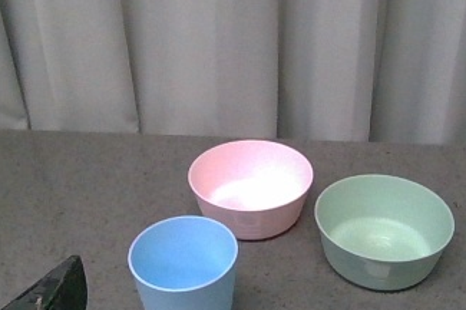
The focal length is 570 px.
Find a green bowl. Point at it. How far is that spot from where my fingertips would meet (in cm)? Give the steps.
Where the fingertips would meet: at (306, 271), depth ~ 10.0 cm
Green bowl: at (386, 228), depth ~ 54.5 cm
Forward = object depth - fingertip depth = 54.5 - 10.0 = 44.5 cm
Right of the fingertips ~ 11.1 cm
Down from the fingertips ~ 5.9 cm
Straight-line distance = sqrt(forward**2 + right**2 + down**2) = sqrt(44.5**2 + 11.1**2 + 5.9**2) = 46.2 cm
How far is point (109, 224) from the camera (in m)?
0.56
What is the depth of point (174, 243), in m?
0.44
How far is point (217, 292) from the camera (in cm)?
38.8
